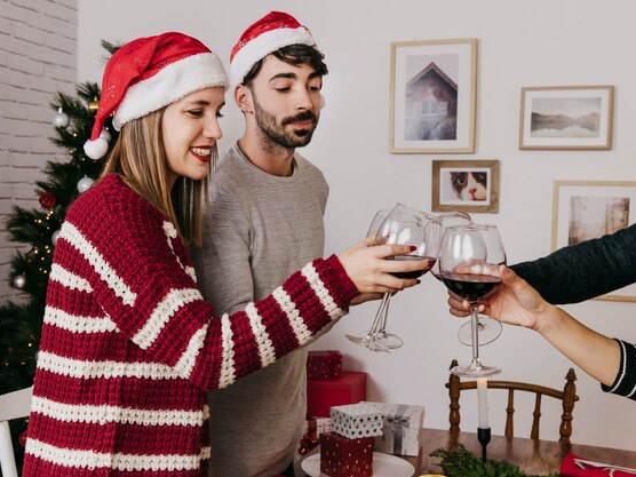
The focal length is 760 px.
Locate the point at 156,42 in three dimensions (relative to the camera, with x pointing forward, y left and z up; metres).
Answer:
(1.43, 0.31, 0.37)

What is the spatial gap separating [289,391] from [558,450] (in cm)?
70

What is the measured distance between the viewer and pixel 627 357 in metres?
1.42

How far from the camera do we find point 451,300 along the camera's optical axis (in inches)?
59.5

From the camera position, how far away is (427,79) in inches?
131

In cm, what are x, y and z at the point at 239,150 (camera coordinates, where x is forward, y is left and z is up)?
(181, 19, 21)

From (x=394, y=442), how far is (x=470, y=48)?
6.60 feet

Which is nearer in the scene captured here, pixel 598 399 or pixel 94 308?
pixel 94 308

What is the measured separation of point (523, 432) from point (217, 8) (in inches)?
92.8

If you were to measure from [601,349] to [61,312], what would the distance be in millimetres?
965

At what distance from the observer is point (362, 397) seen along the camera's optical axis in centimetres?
339

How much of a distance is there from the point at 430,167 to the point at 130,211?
7.45ft

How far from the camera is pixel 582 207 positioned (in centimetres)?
318

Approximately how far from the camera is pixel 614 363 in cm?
141

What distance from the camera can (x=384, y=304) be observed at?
4.65 feet

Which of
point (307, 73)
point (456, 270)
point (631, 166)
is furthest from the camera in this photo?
point (631, 166)

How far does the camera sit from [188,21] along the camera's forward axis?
3626 mm

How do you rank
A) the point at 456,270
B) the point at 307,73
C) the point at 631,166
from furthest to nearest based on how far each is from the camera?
the point at 631,166, the point at 307,73, the point at 456,270

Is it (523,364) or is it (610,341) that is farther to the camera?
(523,364)

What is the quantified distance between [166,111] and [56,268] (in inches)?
13.8

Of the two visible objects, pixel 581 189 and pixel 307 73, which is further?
pixel 581 189

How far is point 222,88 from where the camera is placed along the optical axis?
4.91 feet

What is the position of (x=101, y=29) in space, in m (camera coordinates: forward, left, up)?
(3.80, 1.09, 1.05)
